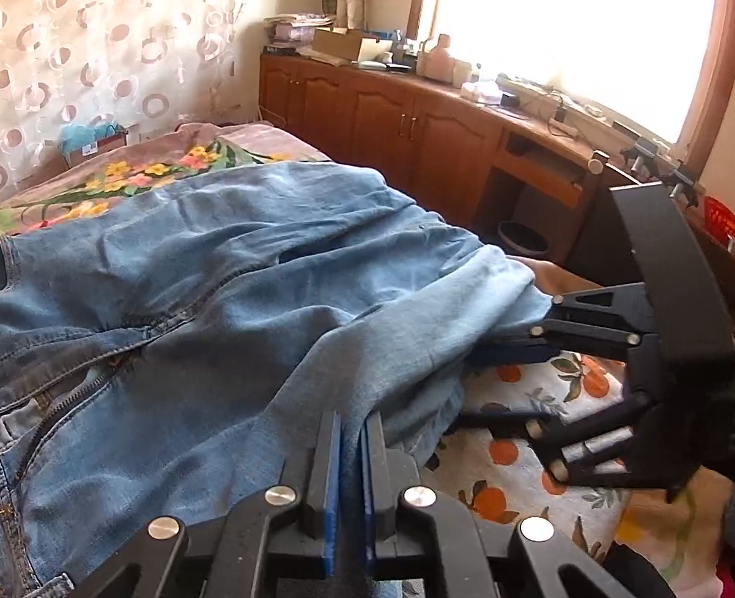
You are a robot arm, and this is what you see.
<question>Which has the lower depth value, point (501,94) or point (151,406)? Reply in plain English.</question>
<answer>Going with point (151,406).</answer>
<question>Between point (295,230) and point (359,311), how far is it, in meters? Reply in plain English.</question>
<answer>About 0.081 meters apart.</answer>
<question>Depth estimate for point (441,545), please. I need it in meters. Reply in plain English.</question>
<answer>Estimated at 0.059 meters.</answer>
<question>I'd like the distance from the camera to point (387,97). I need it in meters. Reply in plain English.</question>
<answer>It's 1.536 meters away.</answer>
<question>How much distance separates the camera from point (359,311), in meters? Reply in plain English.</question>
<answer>I'd estimate 0.248 meters.</answer>
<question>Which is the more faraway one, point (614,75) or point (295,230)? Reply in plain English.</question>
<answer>Point (614,75) is further away.</answer>
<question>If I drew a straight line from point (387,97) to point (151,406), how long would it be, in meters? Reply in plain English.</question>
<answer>approx 1.678 meters</answer>
